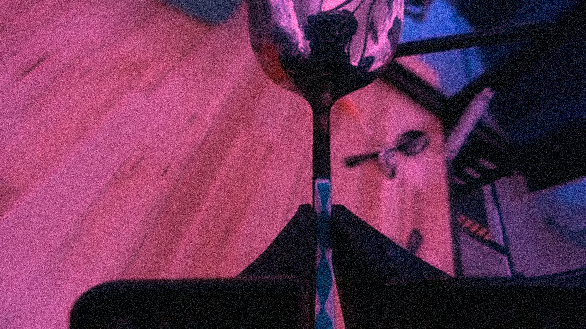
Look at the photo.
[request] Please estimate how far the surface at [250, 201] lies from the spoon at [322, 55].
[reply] ~246 mm.
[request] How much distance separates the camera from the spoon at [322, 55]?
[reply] ~112 mm.
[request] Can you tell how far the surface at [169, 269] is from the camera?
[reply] ~265 mm.
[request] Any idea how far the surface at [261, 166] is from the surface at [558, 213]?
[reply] ~3303 mm.
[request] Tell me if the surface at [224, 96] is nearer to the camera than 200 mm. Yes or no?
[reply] No.
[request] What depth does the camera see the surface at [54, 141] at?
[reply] ~272 mm.
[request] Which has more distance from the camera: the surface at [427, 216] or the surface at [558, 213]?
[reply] The surface at [558, 213].
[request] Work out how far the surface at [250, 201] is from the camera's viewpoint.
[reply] ~336 mm.
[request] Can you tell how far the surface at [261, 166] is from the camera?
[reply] ~365 mm.
